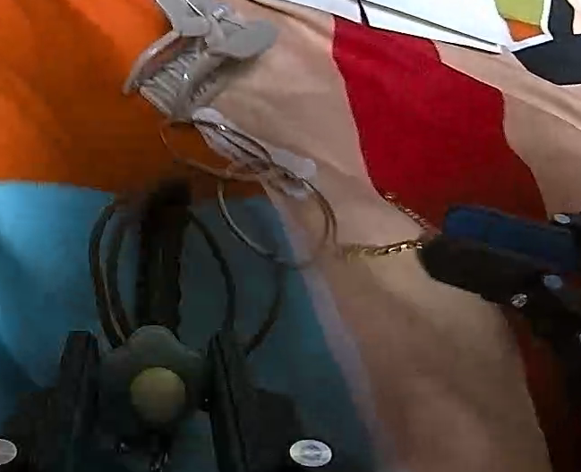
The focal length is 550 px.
<question>How far does point (361, 454) sit from the dark flower pendant at (154, 382)? Roughly is fine. Write numbers in words.</question>
<answer>seventy-seven millimetres</answer>
<question>How far does point (533, 85) sit from point (508, 465)? Roughly is fine. Write numbers in words.</question>
<answer>two hundred seventy-four millimetres</answer>
<question>How far does point (532, 390) sit from point (342, 429)? Roughly is fine. Write numbers in words.</question>
<answer>ninety-two millimetres</answer>
<question>How far does point (354, 23) sit from point (441, 450)? Roughly is fine. Write numbers in words.</question>
<answer>two hundred twenty-six millimetres</answer>
<question>I'm checking: the dark flower pendant at (154, 382) further than 60 millimetres from the camera? (Y/N)</question>
<answer>Y</answer>
<question>Find the distance between point (361, 454) and the camera. Roughly is fine. Write numbers in words.</question>
<answer>one hundred fifty-two millimetres</answer>
<question>Say whether point (532, 390) is located less than 100 millimetres from the camera that shot this. (Y/N)</question>
<answer>N</answer>
<question>Compute the depth of point (441, 450) in camera coordinates. Roughly is fine. Write numbers in words.</question>
<answer>one hundred sixty-four millimetres</answer>
